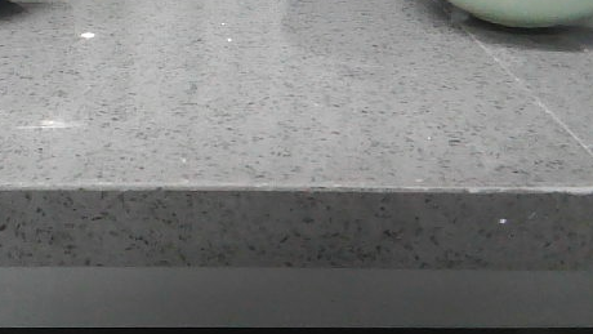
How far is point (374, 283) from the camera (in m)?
0.286
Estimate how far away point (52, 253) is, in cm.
25.5
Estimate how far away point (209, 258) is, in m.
0.256
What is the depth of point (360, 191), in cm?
24.3
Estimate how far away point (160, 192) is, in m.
0.244
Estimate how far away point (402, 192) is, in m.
0.244
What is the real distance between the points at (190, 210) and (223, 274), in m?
0.053
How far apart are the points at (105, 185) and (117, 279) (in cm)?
6.4
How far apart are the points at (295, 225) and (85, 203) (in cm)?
8.2
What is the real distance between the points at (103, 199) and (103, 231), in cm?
1.5
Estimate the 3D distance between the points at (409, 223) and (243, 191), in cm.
6.7
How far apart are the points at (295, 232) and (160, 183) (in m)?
0.057
